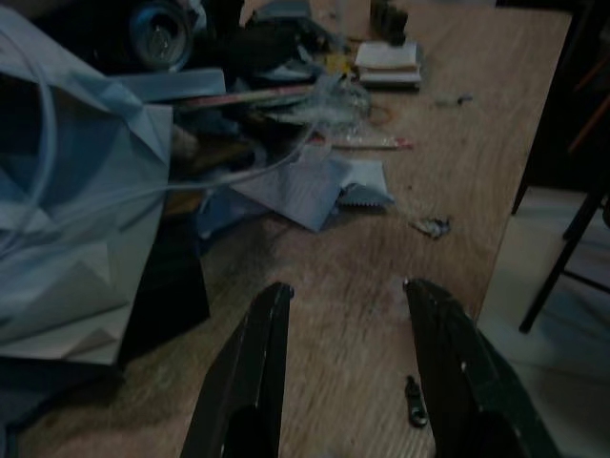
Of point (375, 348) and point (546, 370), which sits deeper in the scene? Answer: point (546, 370)
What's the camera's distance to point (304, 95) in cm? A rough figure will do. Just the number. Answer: 34
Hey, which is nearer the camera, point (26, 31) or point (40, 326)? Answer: point (40, 326)
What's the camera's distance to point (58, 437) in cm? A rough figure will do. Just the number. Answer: 17
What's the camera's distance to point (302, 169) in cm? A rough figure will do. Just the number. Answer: 26
